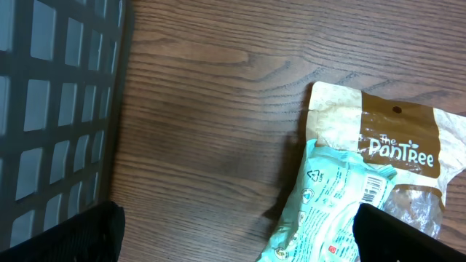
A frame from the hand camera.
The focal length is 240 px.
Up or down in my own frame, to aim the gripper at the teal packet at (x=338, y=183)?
down

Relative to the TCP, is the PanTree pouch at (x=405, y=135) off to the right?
yes

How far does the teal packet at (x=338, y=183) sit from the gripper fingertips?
about 117 mm

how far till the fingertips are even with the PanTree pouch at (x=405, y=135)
about 104 mm

